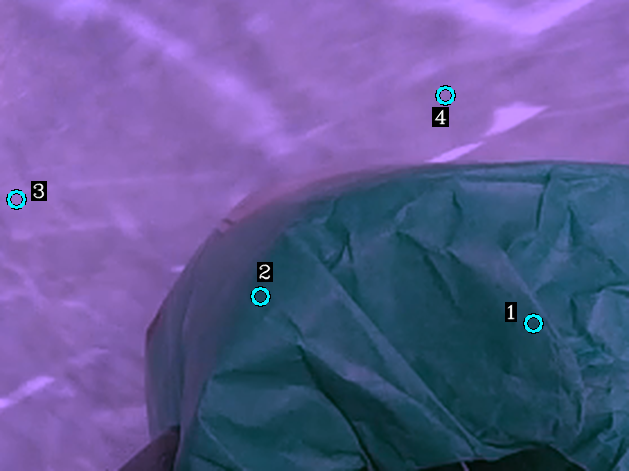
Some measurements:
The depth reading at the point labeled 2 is 0.114 m.
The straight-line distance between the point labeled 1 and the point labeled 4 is 0.284 m.
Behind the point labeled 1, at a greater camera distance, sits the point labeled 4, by 0.274 m.
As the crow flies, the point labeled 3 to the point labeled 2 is 0.223 m.
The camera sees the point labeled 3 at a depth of 0.314 m.
